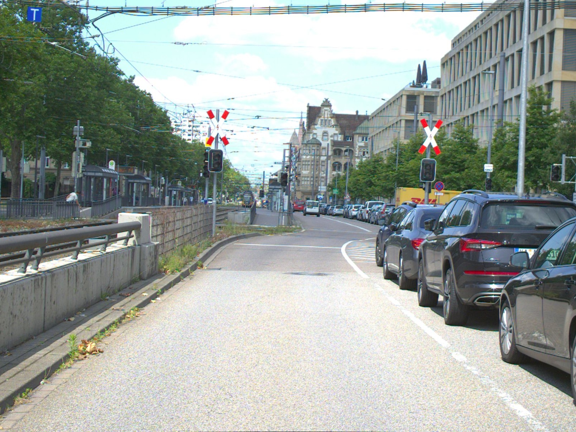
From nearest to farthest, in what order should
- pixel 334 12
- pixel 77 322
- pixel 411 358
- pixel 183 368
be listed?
pixel 183 368, pixel 411 358, pixel 77 322, pixel 334 12

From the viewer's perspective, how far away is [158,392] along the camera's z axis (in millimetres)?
9327

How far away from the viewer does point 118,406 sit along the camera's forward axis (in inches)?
342

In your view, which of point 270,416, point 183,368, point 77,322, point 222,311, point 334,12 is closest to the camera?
point 270,416

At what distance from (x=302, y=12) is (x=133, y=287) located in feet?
52.2

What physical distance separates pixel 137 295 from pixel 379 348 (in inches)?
211

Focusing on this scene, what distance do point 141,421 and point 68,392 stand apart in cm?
133

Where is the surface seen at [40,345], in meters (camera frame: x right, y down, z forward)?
(-2.23, 1.16, 11.11)

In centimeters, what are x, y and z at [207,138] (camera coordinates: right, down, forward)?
(-284, -270, 4332)

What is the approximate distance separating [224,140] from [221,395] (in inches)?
1344

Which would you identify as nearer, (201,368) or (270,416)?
(270,416)

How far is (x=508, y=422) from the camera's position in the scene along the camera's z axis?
8365 millimetres

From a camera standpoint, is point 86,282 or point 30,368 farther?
point 86,282

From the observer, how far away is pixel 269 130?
143ft

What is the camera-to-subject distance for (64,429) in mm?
7868

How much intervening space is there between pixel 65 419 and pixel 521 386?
3.92 metres

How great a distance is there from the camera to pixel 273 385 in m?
9.88

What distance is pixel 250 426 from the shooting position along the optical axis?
8.16 m

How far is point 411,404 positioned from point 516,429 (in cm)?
113

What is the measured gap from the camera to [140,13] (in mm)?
32777

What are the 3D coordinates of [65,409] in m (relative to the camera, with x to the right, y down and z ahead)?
(-1.54, 1.33, 8.53)

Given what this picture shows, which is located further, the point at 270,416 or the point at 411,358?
the point at 411,358

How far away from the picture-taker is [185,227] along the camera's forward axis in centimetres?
2736
